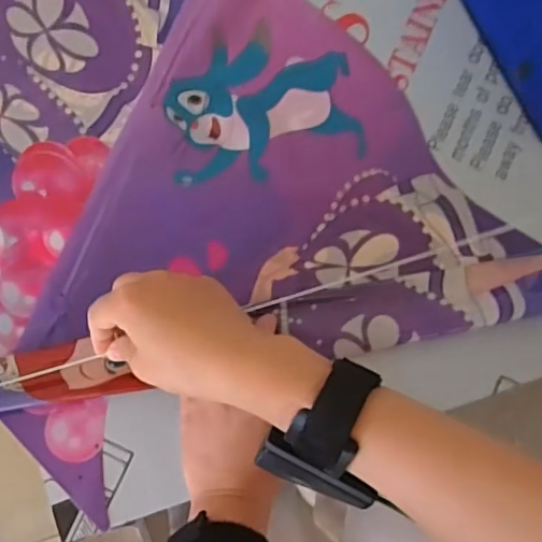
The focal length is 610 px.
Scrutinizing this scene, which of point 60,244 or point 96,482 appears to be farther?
point 60,244

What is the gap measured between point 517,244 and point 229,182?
8.94 inches

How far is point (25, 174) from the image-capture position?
1.567 ft

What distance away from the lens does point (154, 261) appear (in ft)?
1.540

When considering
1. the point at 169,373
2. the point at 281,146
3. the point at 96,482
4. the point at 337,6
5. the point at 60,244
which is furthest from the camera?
the point at 337,6

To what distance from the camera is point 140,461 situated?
1.373ft

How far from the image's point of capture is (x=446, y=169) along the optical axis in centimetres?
53.2

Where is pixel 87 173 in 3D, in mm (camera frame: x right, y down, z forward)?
(-148, -76, 482)

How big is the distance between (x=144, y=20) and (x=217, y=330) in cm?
32.3

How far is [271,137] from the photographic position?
516mm

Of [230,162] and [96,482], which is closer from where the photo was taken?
[96,482]

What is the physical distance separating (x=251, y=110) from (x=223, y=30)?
2.99 inches

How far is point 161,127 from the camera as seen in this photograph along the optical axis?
498 millimetres

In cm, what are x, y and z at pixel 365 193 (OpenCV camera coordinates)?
(6.9, -5.7, 50.9)

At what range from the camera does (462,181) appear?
0.530m

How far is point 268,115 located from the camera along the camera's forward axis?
0.521 m

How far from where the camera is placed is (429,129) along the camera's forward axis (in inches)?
21.32

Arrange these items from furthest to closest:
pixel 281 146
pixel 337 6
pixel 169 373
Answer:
pixel 337 6
pixel 281 146
pixel 169 373

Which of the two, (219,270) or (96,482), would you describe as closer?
(96,482)

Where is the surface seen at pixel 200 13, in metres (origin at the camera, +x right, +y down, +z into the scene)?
(-0.064, -0.210, 0.539)

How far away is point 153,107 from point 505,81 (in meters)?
0.290

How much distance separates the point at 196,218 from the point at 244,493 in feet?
0.707

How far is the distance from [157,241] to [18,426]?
0.176m
